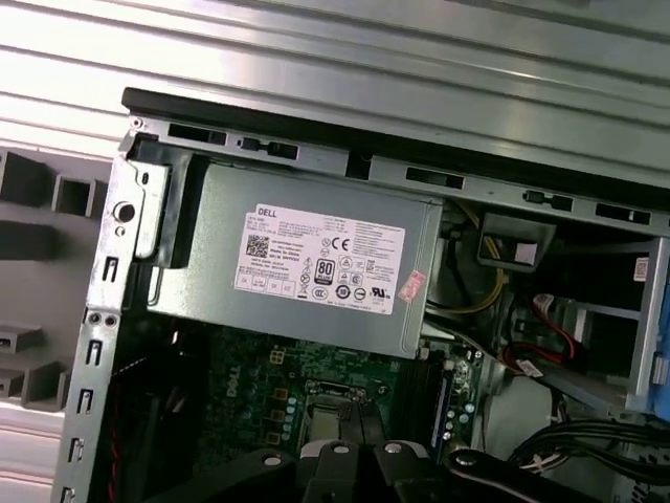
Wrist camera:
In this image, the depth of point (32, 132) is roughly thirty-five centimetres.
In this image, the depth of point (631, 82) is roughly thirty-six centimetres.
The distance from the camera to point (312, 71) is thirty-six centimetres.
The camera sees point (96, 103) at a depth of thirty-five centimetres.
